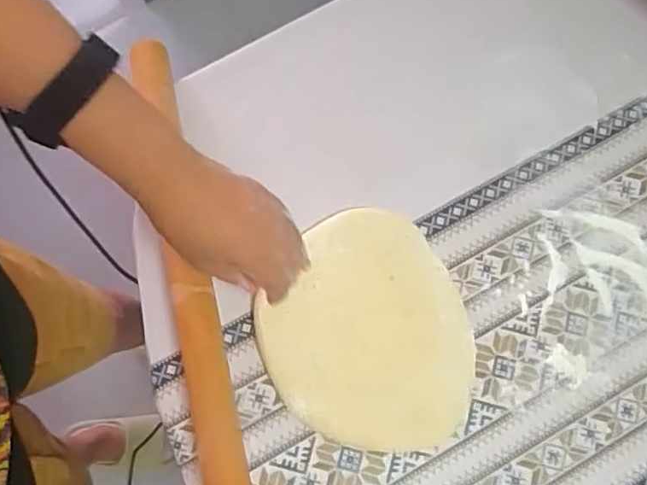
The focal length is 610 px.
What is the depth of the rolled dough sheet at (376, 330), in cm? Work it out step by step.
Endpoints: (363, 207), (363, 450)
Actual span ≈ 20.5 cm
Apparent span = 450 − 207 = 243 px
Distance = focal length × actual span ÷ apparent span = 610 × 20.5 ÷ 243 = 51.5 cm
